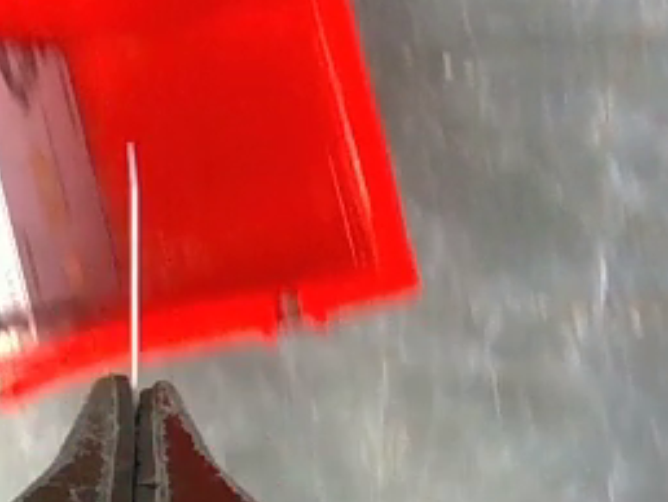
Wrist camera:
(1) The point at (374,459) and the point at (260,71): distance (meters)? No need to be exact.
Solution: 0.14 meters
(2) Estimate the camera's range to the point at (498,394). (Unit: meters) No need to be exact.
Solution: 0.35 meters
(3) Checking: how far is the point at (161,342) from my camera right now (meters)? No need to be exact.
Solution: 0.28 meters
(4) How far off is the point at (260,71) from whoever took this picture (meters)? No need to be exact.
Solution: 0.35 meters
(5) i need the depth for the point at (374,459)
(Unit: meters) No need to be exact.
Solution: 0.35 meters
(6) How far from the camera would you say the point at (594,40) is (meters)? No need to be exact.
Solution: 0.35 meters
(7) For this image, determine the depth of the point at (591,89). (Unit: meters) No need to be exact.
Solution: 0.35 meters
